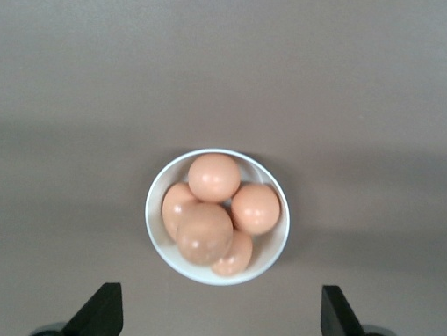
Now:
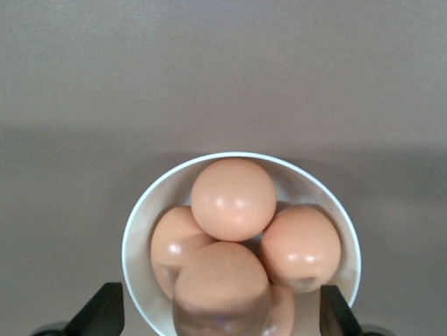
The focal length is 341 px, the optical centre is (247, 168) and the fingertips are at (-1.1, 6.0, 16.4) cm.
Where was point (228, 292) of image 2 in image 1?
[207, 226]
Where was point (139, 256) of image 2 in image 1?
[155, 213]
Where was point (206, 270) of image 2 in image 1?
[195, 216]
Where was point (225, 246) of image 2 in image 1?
[207, 204]
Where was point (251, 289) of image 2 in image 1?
[221, 225]
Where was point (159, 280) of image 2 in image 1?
[167, 228]
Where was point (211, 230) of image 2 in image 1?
[199, 195]
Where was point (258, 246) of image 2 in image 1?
[229, 208]
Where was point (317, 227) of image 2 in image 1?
[264, 196]
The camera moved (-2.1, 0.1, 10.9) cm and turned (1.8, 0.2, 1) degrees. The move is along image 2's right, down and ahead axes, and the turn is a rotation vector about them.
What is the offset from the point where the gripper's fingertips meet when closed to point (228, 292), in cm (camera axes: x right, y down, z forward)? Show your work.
Same point in image 1: (207, 226)
Lens distortion: small
Corrected for the turn = (207, 226) rotated by (-1.8, -0.2, -1) degrees = (207, 238)
Disparity in y = 238 - 292 = -54 px
Pixels from centre = 238 - 168 = 70 px
Depth = (focal length × move down - pixels from centre × move ahead) / disparity = (341 × 0.1 - 70 × 10.9) / (-54) = (34.1 - 763) / (-54) = -728.9 / (-54) = 13.5 cm
Right of the camera = (x - centre x) × depth / focal length = (228 - 247) × 13.5 / 341 = -0.8 cm
Down from the camera = (y - centre y) × depth / focal length = (292 - 168) × 13.5 / 341 = 4.9 cm
Offset = (right, down, depth) - fingertips = (-0.8, 4.9, 13.5) - (-1.1, 6.0, 16.4) = (0.3, -1.1, -2.9) cm
Would closing now pinch that exact spot? maybe
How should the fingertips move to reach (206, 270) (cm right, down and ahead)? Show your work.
Same point in image 1: (195, 216)
Lens distortion: small
Corrected for the turn = (195, 216) rotated by (-1.8, -0.2, -1) degrees = (194, 228)
Disparity in y = 228 - 270 = -42 px
Pixels from centre = 228 - 168 = 60 px
Depth = (focal length × move down - pixels from centre × move ahead) / disparity = (341 × 0.1 - 60 × 10.9) / (-42) = (34.1 - 654) / (-42) = -619.9 / (-42) = 14.8 cm
Right of the camera = (x - centre x) × depth / focal length = (206 - 247) × 14.8 / 341 = -1.8 cm
Down from the camera = (y - centre y) × depth / focal length = (270 - 168) × 14.8 / 341 = 4.4 cm
Offset = (right, down, depth) - fingertips = (-1.8, 4.4, 14.8) - (-1.1, 6.0, 16.4) = (-0.7, -1.6, -1.6) cm
Would closing now pinch that exact spot? maybe
